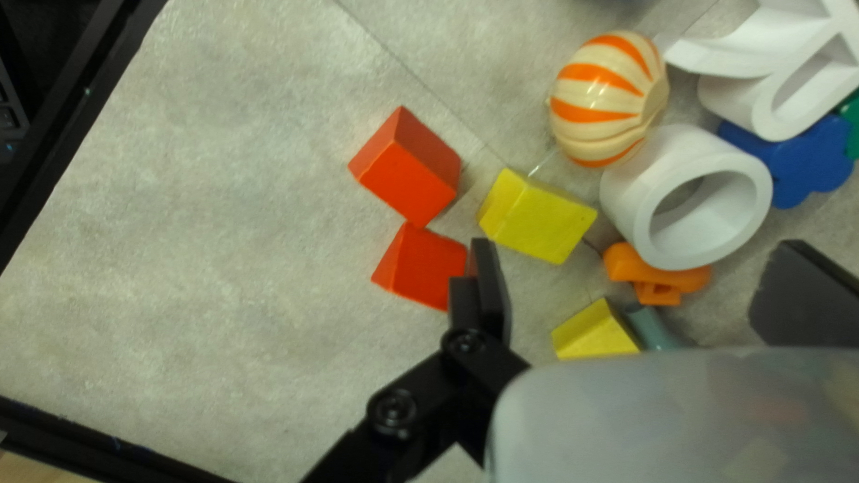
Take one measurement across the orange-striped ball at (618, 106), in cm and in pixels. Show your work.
True size ~ 4.2 cm
Opposite edges: (566, 64), (648, 130)
Size in the image = sqrt((648 - 566)**2 + (130 - 64)**2) = 105 px
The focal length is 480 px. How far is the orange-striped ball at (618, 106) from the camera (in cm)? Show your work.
Distance = focal length * true size / size in the image = 480 * 4.2 / 105 = 19.2 cm
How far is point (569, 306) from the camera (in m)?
0.300
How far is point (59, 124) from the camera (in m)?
0.214
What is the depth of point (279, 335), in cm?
28.9
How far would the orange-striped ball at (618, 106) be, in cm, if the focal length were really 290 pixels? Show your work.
Distance = focal length * true size / size in the image = 290 * 4.2 / 105 = 11.6 cm
